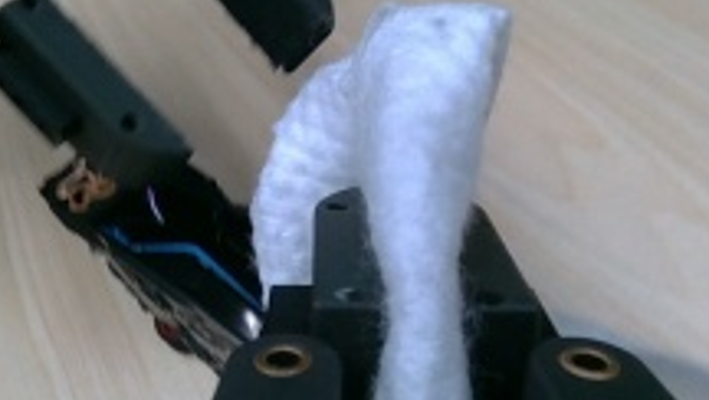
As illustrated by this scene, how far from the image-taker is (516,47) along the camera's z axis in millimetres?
262

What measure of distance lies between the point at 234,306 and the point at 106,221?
0.041 m

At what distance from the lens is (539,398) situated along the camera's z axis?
6.7 cm

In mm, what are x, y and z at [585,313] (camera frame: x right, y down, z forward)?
(60, 29, 189)

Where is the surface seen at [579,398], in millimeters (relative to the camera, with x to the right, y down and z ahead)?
(20, 18, 65)

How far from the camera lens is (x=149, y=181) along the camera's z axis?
134 mm

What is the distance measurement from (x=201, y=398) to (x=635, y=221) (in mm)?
130

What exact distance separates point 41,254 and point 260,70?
10.8 centimetres

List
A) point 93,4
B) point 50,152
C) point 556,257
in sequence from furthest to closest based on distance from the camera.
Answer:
point 93,4, point 50,152, point 556,257

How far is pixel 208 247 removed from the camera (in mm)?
150

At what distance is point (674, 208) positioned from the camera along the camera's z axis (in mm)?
205

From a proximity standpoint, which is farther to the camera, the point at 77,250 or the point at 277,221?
the point at 77,250

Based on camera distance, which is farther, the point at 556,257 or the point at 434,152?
the point at 556,257

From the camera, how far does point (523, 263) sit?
202 millimetres

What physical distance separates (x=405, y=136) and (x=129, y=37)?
0.259m

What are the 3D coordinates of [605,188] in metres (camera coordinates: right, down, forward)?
(0.074, -0.003, 0.213)

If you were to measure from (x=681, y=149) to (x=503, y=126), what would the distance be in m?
0.053

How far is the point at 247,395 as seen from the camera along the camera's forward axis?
0.209 feet

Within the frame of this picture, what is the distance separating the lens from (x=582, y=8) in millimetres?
269

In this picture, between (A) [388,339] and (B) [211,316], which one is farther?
(B) [211,316]

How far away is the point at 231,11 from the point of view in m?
0.166

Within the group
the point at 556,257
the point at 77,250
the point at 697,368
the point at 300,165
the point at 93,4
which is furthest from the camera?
the point at 93,4

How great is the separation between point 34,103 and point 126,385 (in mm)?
99
